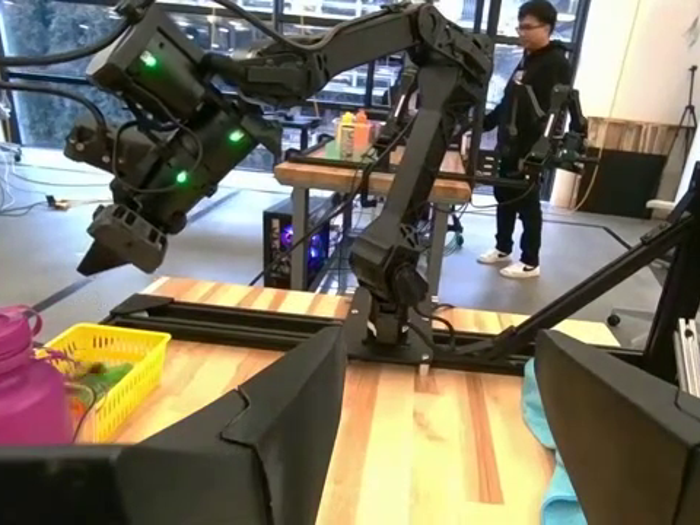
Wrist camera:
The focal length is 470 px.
What about the purple bottle, within 20 cm of the jaw tips?
Answer: nope
